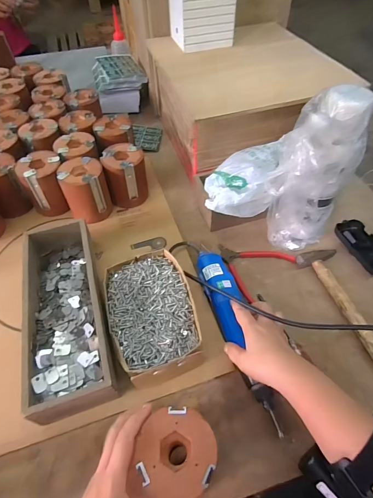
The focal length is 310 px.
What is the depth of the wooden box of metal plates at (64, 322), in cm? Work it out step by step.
Edge pixels: (36, 228), (74, 414)
Real size ~ 27.9 cm
Size in the image = sqrt((74 - 36)**2 + (414 - 228)**2) = 190 px
Distance = focal length * real size / size in the image = 310 * 27.9 / 190 = 45.5 cm
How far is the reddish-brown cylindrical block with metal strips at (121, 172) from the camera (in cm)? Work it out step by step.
Edge pixels: (118, 143), (136, 206)
Real size ~ 13.0 cm
Size in the image = sqrt((136 - 118)**2 + (206 - 143)**2) = 66 px
Distance = focal length * real size / size in the image = 310 * 13.0 / 66 = 61.1 cm
